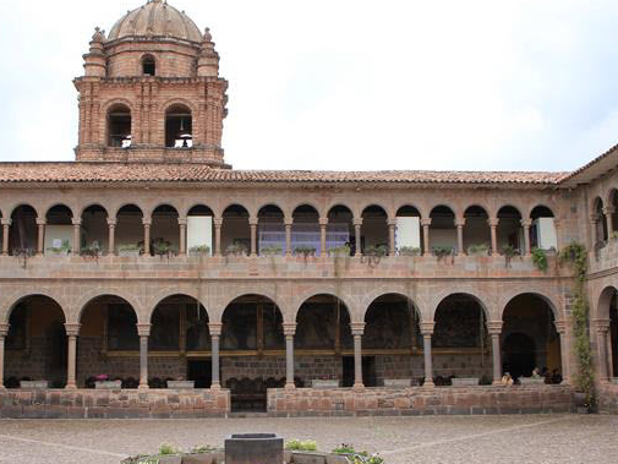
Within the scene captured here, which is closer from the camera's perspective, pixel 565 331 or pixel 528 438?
pixel 528 438

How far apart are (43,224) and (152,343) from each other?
5.96m

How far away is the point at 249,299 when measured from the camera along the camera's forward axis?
1121 inches

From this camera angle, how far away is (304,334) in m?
28.8

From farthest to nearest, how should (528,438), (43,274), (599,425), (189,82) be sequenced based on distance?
(189,82)
(43,274)
(599,425)
(528,438)

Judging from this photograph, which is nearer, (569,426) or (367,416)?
(569,426)

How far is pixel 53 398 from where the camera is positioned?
78.8ft

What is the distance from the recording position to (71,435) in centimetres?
1865

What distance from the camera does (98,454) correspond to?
14738 millimetres

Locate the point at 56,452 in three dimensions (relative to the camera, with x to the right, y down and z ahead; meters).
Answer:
(-4.93, 4.31, 15.15)

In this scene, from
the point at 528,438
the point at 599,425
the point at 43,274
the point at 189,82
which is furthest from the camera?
the point at 189,82

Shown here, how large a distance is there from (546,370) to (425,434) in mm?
12153

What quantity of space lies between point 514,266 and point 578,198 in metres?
3.18

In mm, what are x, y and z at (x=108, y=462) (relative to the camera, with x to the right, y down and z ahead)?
(-3529, 4049, 13684)

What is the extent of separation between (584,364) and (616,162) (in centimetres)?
657

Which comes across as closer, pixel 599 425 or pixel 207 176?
pixel 599 425

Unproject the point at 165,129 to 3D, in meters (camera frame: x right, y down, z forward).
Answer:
(-6.42, -4.61, 35.36)

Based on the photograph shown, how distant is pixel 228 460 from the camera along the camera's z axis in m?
11.9

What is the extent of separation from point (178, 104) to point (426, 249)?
1374 centimetres

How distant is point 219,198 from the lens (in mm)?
26082

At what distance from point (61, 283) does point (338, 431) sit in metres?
10.9

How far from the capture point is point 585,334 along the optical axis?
2625 cm

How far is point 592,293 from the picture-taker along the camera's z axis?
26308 millimetres
